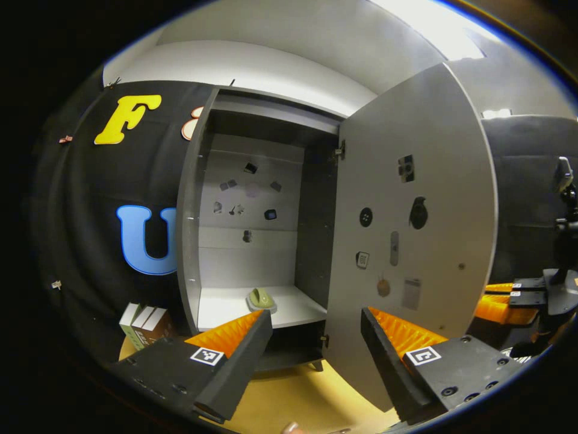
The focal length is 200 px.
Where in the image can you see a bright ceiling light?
(438, 30)

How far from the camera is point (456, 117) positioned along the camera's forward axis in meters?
0.170

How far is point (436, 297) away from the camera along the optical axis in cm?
19.5

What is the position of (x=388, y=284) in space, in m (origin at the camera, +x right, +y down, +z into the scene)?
(0.172, 0.136, 0.288)

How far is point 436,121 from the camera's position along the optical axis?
0.207m

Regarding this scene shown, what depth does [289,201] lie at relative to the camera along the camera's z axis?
0.725 metres

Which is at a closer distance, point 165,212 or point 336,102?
point 165,212

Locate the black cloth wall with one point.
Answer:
(82, 229)

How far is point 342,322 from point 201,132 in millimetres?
586

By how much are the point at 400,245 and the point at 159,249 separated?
31.87 inches

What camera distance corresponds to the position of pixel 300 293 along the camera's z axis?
0.633 meters

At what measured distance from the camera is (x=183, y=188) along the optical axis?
32.3 cm

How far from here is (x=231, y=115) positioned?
43.0 centimetres

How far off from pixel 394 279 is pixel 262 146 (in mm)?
662

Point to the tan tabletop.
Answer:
(293,398)

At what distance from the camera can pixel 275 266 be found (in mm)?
695

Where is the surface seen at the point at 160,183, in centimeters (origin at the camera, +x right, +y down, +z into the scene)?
(-53.1, -15.4, 65.1)

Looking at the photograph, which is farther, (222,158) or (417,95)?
(222,158)

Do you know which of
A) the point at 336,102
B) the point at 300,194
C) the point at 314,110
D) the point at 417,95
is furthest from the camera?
the point at 336,102
